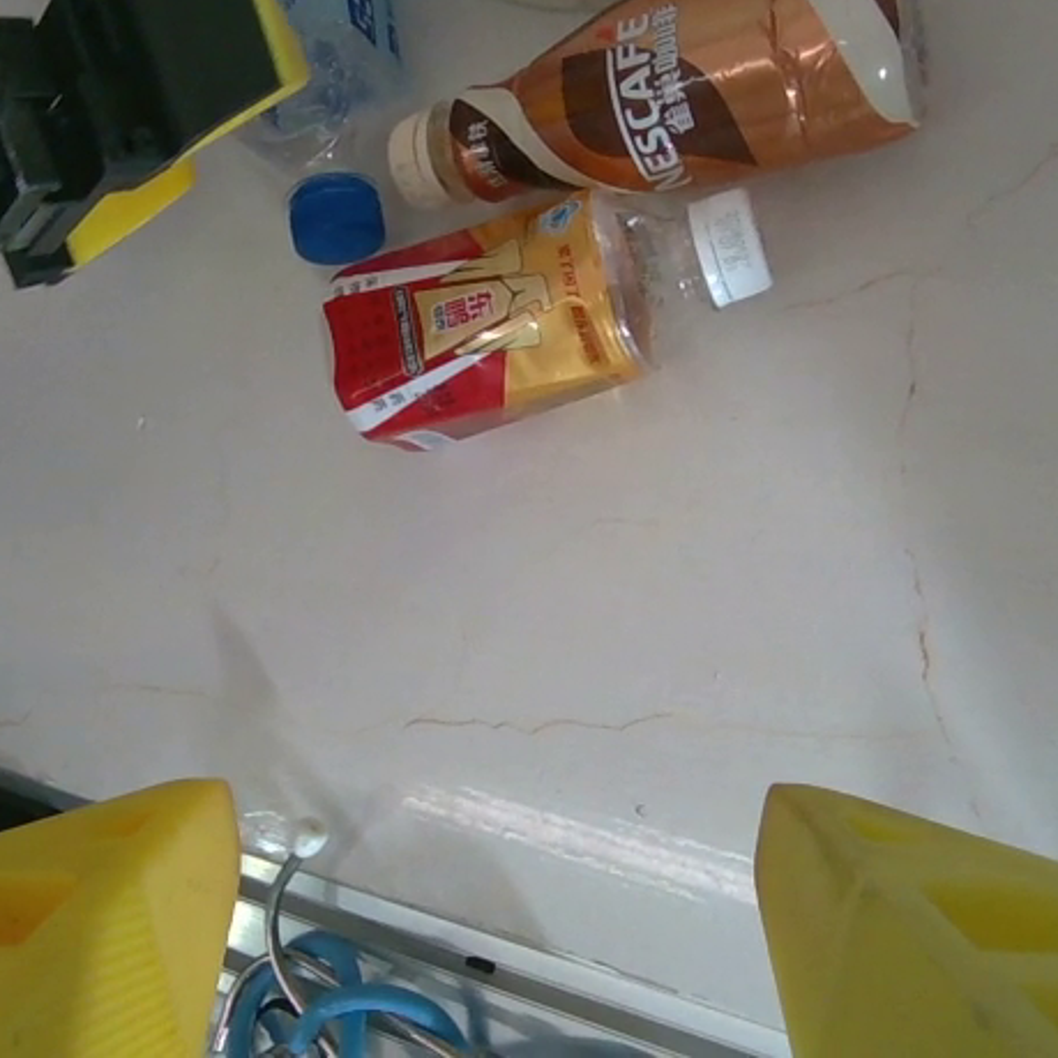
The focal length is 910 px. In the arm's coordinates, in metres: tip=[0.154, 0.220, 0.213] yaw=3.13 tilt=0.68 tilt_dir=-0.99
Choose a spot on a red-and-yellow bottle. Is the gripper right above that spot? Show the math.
Red-and-yellow bottle: at (492, 333)
Spot straight below the gripper: (765, 666)
Offset right in the image ≈ -0.065 m
Offset up in the image ≈ 0.095 m
Image right, in the arm's axes = (cos(yaw), sin(yaw)) = (cos(3.13), sin(3.13)) = (-1.000, 0.012)
Image up, in the arm's axes = (-sin(yaw), cos(yaw)) = (-0.012, -1.000)
Move = offset right × image right + offset up × image up = -0.065 × (-1.000, 0.012) + 0.095 × (-0.012, -1.000) = (0.064, -0.096) m
Goal = tip + move = (0.154, 0.220) + (0.064, -0.096) = (0.218, 0.124) m
Distance to move = √(0.064² + (-0.096)²) = 0.115 m
Lined up (within 0.02 m)? 0.115 ≥ 0.02, so no
